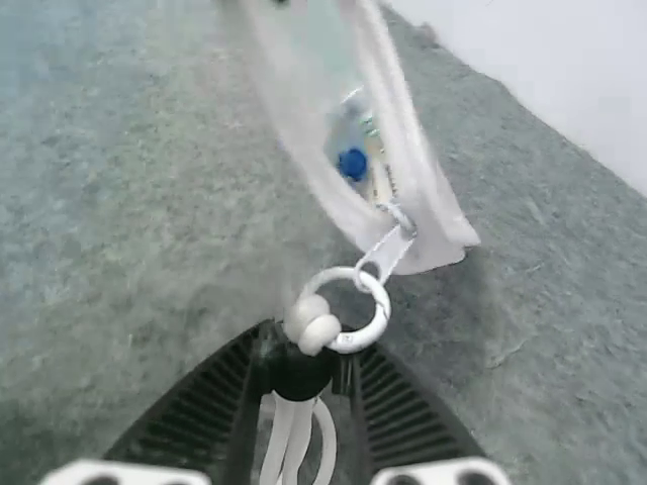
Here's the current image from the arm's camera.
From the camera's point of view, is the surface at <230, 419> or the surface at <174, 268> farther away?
the surface at <174, 268>
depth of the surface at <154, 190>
25.9 cm
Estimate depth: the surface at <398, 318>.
24.5 cm
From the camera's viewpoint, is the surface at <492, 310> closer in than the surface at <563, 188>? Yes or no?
yes
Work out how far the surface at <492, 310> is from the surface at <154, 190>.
20.5 cm
